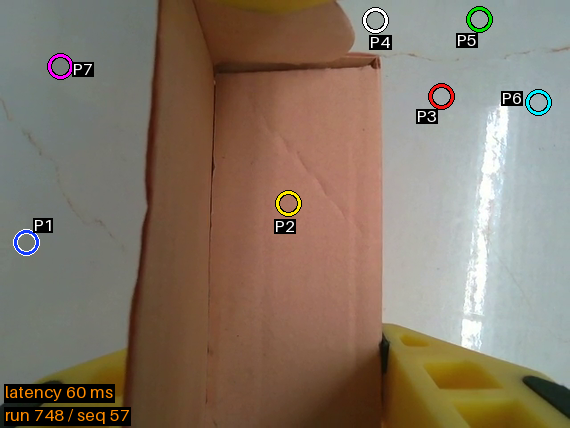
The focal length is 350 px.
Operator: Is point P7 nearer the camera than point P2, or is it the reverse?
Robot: Point P2
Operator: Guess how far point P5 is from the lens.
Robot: 18.1 cm
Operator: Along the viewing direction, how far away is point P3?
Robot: 18.0 cm
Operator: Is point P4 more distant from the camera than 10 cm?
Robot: Yep
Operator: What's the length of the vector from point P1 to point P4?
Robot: 22.4 cm
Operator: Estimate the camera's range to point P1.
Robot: 19.0 cm
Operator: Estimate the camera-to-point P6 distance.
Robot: 17.7 cm
